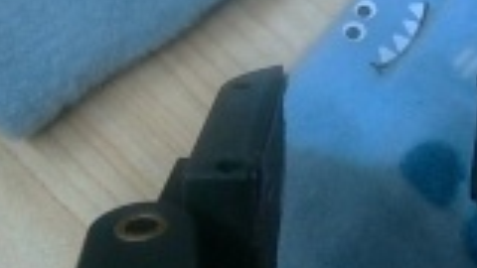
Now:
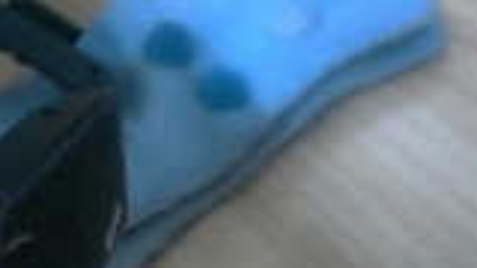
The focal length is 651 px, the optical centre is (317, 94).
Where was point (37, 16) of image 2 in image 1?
moved
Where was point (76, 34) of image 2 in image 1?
moved
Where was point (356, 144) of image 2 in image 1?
[297, 15]
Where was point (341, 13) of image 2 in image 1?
out of view
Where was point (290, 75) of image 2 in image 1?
out of view
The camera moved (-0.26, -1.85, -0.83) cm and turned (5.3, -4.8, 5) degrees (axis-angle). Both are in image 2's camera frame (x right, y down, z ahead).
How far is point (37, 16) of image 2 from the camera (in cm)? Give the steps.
Same point in image 1: it moved, so can't triangulate
Depth by eye ≈ 15.3 cm
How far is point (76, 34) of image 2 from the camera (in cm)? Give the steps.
Same point in image 1: it moved, so can't triangulate
Depth by eye ≈ 16.3 cm
